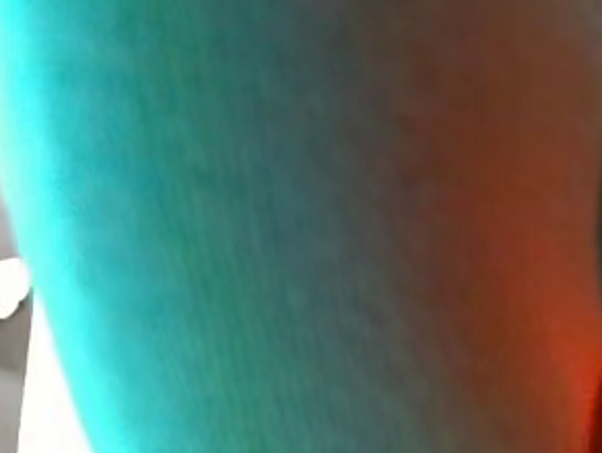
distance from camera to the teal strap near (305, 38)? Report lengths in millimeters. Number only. 48
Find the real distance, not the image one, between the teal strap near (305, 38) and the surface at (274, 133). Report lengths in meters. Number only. 0.006
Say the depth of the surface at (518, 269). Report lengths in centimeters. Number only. 5.7
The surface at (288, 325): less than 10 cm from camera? yep
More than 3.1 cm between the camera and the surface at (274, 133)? yep
